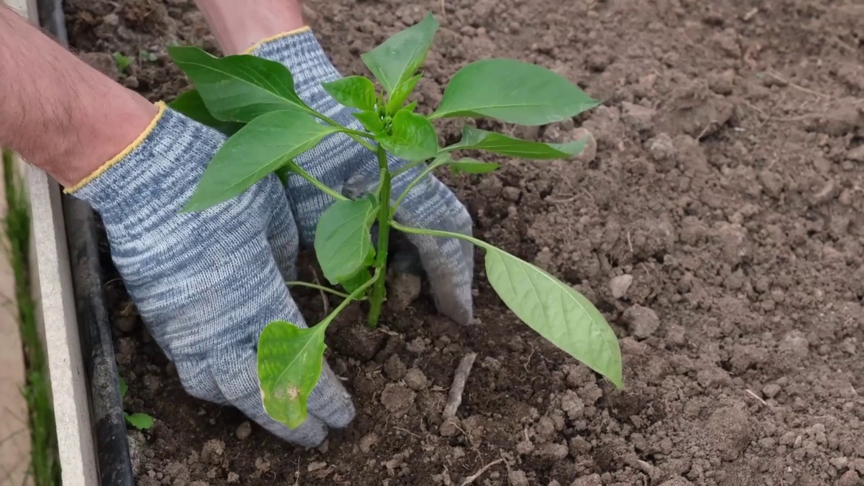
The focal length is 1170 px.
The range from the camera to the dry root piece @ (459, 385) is 0.731 metres.
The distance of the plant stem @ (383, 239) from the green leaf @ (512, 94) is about 0.114 metres.
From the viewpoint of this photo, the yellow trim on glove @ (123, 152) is 0.655 metres away.
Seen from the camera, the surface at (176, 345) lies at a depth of 0.688 metres.
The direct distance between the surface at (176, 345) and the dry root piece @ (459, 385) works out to 0.175 metres.
